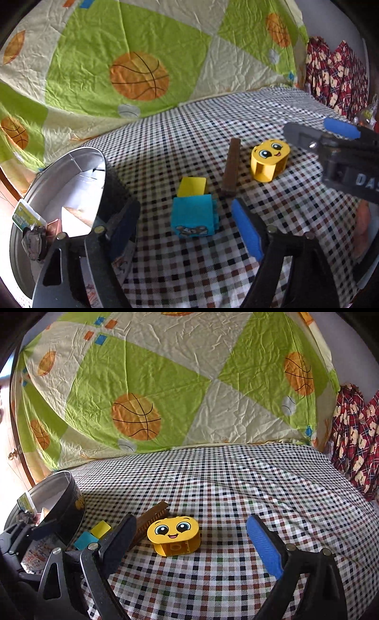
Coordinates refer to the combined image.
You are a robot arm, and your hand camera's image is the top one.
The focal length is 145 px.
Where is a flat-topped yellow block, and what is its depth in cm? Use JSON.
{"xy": [192, 186], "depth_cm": 15.6}
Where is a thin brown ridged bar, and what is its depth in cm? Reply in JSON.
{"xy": [232, 163], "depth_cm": 17.1}
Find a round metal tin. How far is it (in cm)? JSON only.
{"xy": [71, 166], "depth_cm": 23.0}
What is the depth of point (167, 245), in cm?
13.2
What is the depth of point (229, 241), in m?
0.12
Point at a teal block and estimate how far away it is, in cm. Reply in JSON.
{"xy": [193, 216], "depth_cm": 12.2}
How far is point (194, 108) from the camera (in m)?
0.40
